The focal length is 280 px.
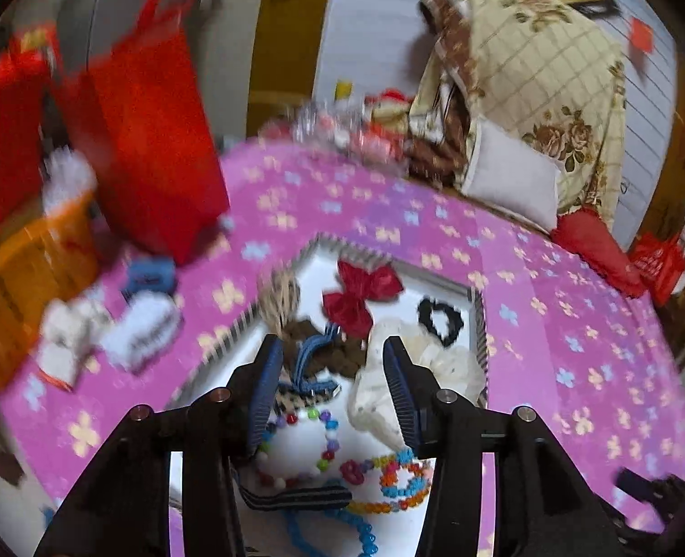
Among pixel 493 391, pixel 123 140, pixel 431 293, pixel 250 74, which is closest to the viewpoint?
pixel 123 140

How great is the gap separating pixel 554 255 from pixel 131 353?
0.842 m

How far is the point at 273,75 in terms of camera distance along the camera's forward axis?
100.7 centimetres

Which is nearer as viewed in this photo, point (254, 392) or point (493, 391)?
point (254, 392)

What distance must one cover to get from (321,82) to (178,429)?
1.300 metres

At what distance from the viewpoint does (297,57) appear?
936mm

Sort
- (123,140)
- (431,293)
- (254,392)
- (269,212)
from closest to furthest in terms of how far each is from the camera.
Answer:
(254,392)
(123,140)
(431,293)
(269,212)

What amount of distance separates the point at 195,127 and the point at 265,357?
0.865 ft

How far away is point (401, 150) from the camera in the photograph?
85.3 cm

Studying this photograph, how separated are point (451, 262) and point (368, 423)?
319mm

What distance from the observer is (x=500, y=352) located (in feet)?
0.979

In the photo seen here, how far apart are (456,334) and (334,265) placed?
177mm

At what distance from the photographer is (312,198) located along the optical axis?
526mm

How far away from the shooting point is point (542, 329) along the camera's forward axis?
344mm

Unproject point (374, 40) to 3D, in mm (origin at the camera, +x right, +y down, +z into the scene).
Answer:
(146, -989, 842)

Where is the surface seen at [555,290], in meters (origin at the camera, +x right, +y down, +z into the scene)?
(0.427, 0.024, 0.440)

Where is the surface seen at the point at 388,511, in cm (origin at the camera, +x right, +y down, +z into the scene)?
(3.6, 17.1, 15.0)

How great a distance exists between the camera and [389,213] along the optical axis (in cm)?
53.3

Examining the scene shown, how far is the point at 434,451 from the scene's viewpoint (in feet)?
0.213

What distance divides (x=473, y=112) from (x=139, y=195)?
1.095 m

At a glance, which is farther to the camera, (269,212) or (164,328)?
(269,212)

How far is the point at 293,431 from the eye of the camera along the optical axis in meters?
0.194

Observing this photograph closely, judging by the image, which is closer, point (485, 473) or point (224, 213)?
point (485, 473)
